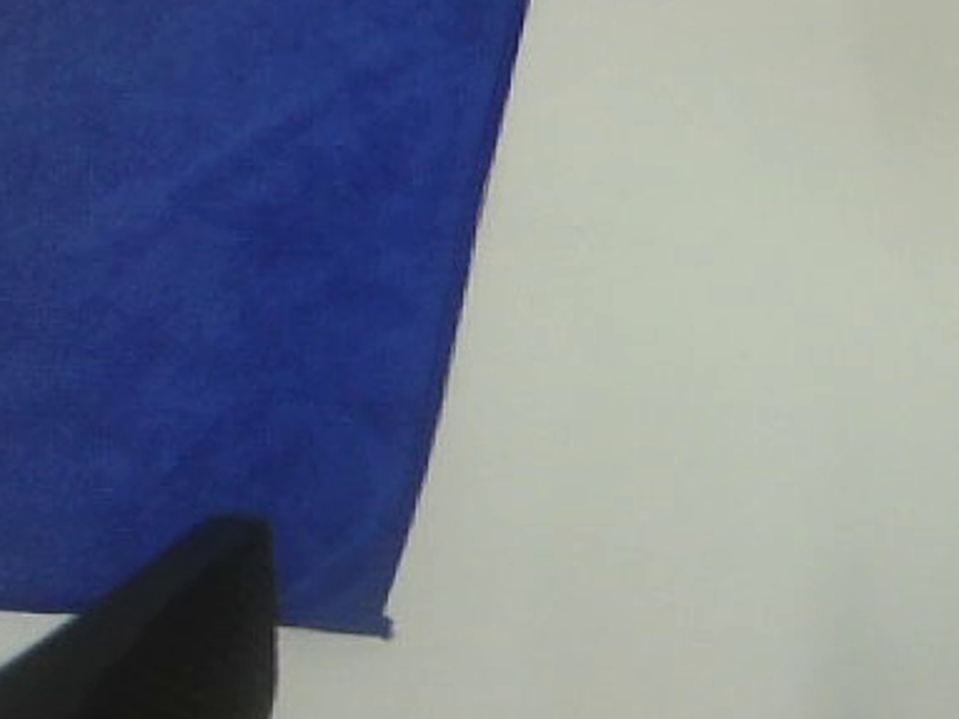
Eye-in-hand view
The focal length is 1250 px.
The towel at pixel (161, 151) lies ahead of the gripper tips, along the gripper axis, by 12.3 inches.
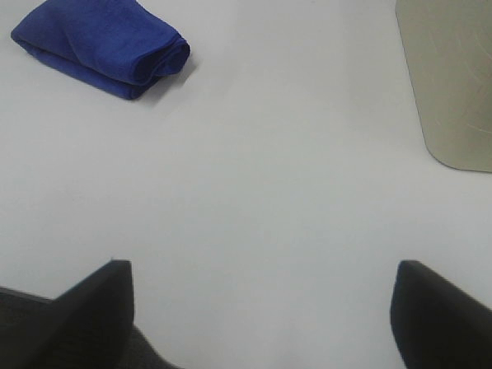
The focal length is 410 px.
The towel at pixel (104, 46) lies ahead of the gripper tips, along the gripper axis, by 14.5 inches.
